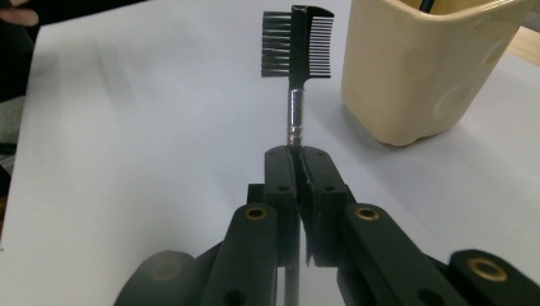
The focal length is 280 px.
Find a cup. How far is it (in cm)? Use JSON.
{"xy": [422, 56], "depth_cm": 15.9}
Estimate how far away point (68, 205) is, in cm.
22.6
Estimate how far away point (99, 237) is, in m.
0.20
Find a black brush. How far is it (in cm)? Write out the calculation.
Location: (297, 31)
Endpoints: (261, 73), (329, 77)
Apparent size = √((329 − 261)² + (77 − 73)²) = 68 px
Actual size ≈ 2.2 cm
Depth = focal length × actual size ÷ apparent size = 280 × 2.2 ÷ 68 = 9.1 cm
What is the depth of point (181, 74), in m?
0.33
